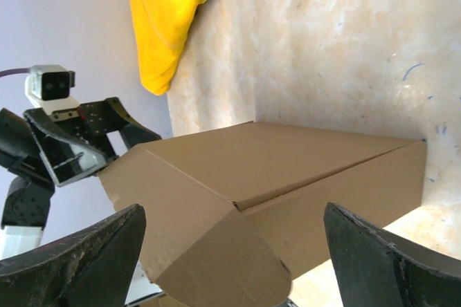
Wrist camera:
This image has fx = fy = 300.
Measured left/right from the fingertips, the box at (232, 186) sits 0.002m to the left.
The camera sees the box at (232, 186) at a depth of 0.186m.
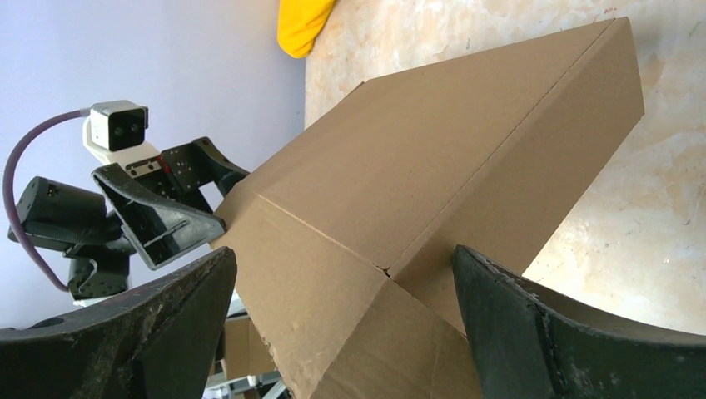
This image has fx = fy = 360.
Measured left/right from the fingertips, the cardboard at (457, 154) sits 0.052m to the right.
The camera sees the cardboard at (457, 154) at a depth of 0.167m.
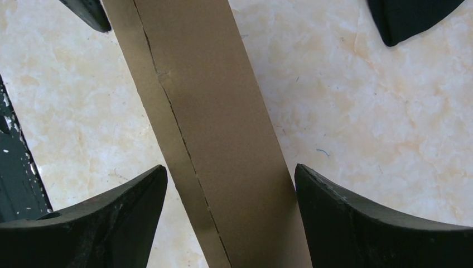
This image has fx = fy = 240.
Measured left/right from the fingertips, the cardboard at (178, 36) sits 0.022m to the left.
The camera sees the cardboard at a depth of 0.106m.
